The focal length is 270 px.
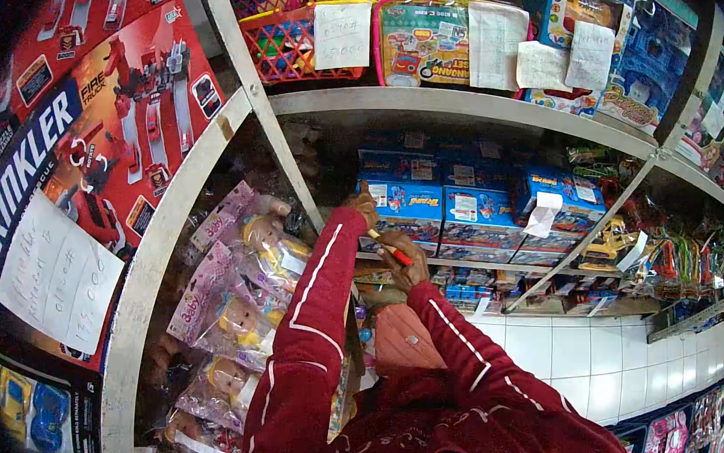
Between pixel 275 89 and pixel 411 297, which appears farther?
pixel 411 297

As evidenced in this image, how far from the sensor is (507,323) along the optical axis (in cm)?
122.5

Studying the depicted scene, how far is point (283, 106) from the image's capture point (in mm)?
392

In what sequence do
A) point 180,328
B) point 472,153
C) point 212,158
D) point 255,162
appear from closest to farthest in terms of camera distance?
point 212,158 → point 180,328 → point 472,153 → point 255,162

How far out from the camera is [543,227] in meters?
0.491

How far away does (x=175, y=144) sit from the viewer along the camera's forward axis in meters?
0.198

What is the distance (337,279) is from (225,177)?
23.23 inches

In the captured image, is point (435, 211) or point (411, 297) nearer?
point (411, 297)

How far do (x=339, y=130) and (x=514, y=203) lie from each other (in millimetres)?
541

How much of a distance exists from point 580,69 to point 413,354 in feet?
2.841

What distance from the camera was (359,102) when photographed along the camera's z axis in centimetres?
38.5

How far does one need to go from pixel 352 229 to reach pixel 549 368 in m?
1.495

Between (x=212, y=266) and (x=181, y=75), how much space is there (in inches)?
17.49

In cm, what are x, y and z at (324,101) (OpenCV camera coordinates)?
(-5.9, -19.3, 38.2)

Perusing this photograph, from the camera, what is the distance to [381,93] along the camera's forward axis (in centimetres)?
37.8

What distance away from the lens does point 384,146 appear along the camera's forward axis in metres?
0.713

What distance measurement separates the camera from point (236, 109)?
27.3 centimetres

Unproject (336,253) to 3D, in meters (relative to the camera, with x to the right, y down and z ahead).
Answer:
(-0.037, 0.039, 0.397)

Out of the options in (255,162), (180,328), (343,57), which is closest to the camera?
(343,57)

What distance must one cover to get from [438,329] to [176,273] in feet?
2.066

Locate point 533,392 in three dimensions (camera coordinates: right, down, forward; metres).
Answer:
(0.219, 0.210, 0.248)

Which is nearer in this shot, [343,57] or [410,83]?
[343,57]

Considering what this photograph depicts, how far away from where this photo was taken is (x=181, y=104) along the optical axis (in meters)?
0.194
